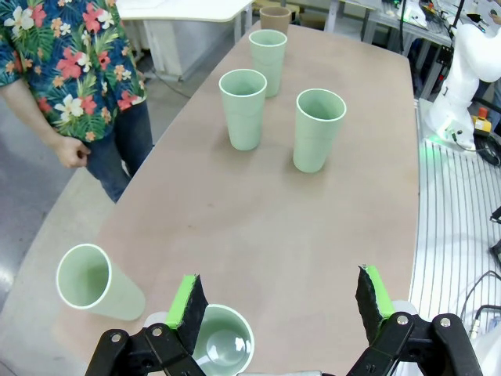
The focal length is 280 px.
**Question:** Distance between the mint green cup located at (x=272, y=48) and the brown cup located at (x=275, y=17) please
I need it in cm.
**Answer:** 18.0 centimetres.

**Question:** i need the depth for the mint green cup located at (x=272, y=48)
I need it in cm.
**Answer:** 58.6 centimetres.

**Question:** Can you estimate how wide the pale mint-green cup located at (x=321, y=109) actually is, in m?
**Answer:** 0.074 metres.

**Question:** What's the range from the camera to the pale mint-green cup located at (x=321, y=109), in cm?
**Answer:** 52.1 centimetres.

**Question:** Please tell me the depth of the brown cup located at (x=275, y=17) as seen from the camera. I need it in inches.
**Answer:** 26.6 inches.

